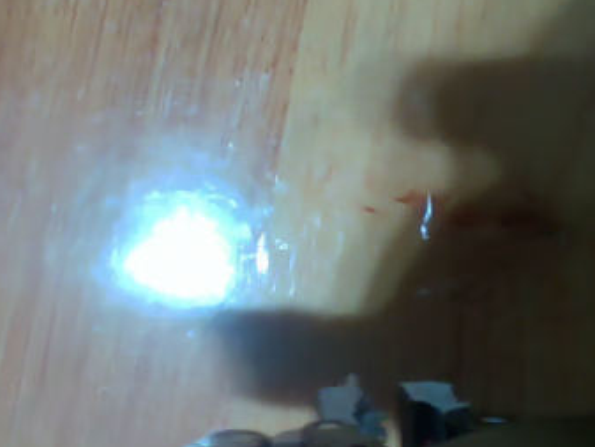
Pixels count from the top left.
I want to know how far the point at (548,87) is from the camera. [inches]
10.2 in
camera to the point at (180,43) distance pls
[inches]
10.1 in
Guess how far the point at (96,318) is from the lens. [inches]
10.3 in
How far away from the viewer does the point at (225,416) sit? [inches]
10.4 in
what depth is the point at (315,308) at
[inches]
10.3 in
Please determine how far apart the point at (548,87) and the point at (96,318) are. [inches]
6.4 in
In the actual world, the point at (315,308) is how far from the point at (180,43)? [inches]
3.8 in
